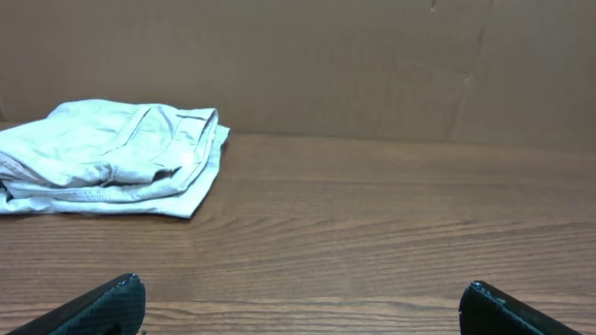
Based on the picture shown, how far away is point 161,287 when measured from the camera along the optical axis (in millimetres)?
300

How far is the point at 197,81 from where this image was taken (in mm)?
581

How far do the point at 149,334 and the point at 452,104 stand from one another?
598 millimetres

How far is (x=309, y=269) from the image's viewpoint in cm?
33.4

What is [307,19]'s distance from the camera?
0.54 meters

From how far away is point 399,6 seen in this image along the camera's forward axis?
1.751 ft

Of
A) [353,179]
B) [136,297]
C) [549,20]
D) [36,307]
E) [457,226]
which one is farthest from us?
[549,20]

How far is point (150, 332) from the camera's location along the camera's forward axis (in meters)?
0.26

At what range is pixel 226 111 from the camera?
609 millimetres

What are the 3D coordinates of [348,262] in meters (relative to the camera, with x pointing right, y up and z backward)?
(0.053, -0.099, -0.347)

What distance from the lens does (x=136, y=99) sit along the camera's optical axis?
0.59 meters

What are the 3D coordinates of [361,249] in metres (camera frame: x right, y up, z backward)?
(0.070, -0.091, -0.365)

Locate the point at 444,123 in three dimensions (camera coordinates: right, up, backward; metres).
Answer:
(0.284, 0.085, -0.640)

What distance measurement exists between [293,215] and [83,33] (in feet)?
1.47

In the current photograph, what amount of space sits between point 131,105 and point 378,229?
45.2 cm

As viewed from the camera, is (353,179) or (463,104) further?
(463,104)

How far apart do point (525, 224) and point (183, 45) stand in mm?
572

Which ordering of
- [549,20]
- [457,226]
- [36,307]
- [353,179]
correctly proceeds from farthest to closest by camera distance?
[549,20] > [353,179] > [457,226] > [36,307]

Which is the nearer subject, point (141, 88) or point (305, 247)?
point (305, 247)

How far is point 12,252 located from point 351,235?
0.34 meters

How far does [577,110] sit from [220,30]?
2.261ft

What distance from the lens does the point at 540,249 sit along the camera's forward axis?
0.39m

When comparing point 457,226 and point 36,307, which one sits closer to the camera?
point 36,307
